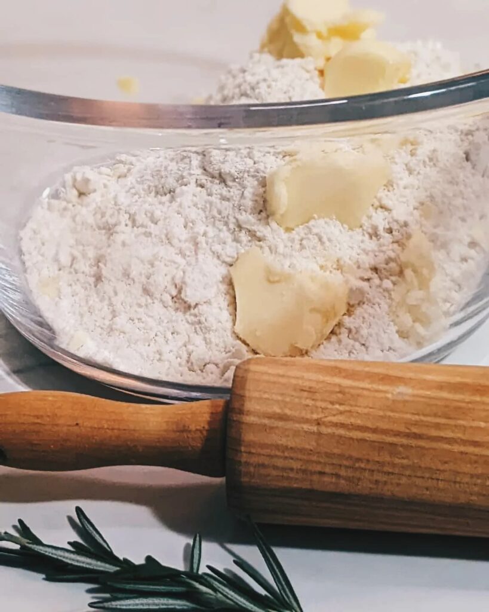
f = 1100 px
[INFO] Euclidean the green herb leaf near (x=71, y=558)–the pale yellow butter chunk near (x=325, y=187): 16.3cm
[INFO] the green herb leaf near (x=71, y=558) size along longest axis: 3.3cm
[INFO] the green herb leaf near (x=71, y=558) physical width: 0.5cm
